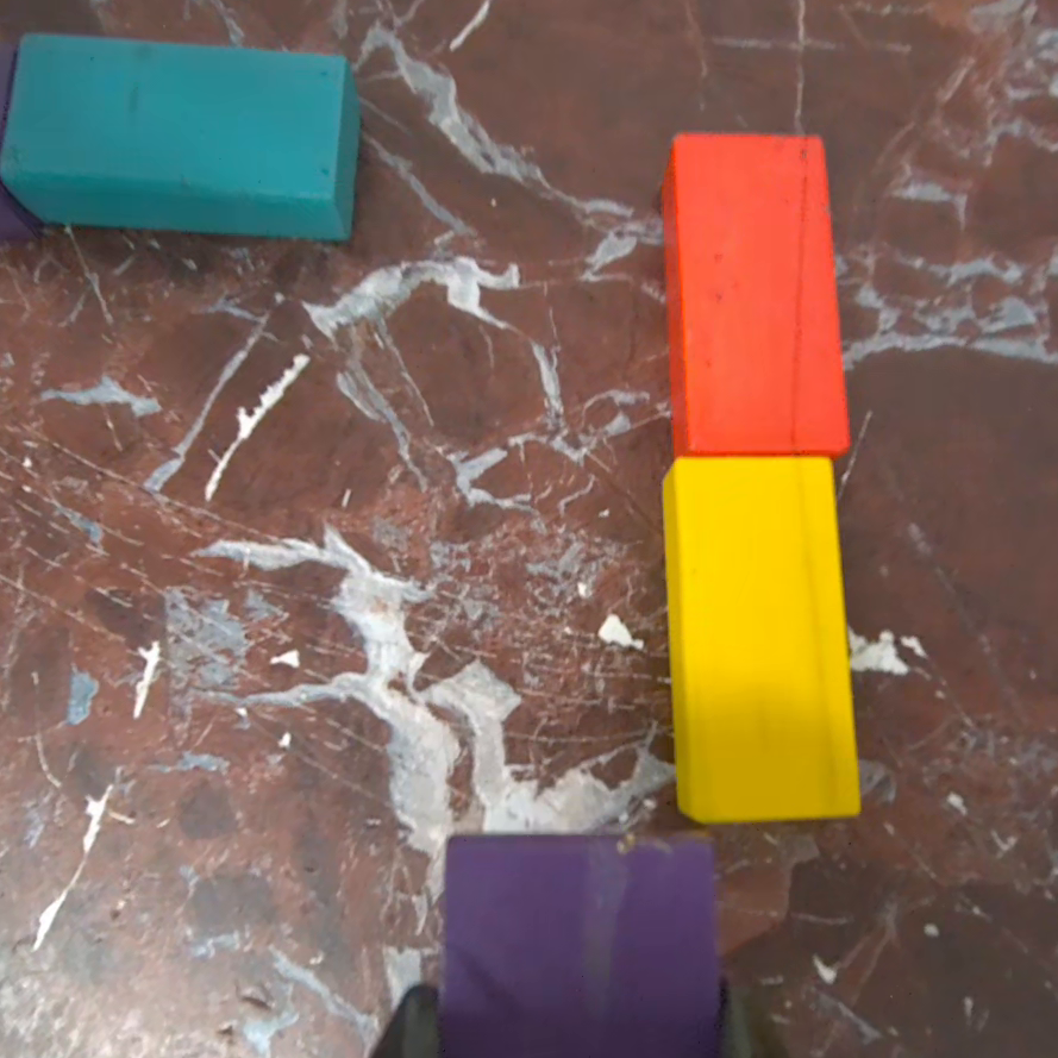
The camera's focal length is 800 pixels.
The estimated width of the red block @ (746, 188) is 3.2cm.
